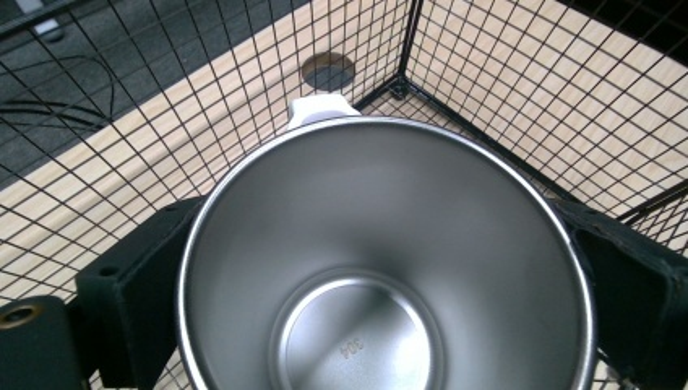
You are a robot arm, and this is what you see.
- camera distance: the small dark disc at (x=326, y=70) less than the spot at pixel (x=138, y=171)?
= no
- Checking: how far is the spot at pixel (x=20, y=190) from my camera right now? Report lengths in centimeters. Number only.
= 25.9
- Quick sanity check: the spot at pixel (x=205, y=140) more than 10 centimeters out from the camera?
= yes
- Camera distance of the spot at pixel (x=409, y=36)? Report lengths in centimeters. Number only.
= 27.8
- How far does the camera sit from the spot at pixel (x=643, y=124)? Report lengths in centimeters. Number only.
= 30.7
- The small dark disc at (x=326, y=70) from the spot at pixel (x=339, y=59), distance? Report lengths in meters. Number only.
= 0.016
